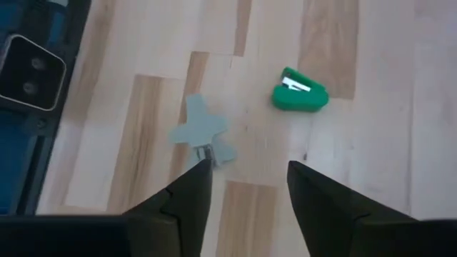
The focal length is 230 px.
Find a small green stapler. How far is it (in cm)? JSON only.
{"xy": [299, 95], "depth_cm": 16.6}
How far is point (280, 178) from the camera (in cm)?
17.2
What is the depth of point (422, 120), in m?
0.17
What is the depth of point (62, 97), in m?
0.19
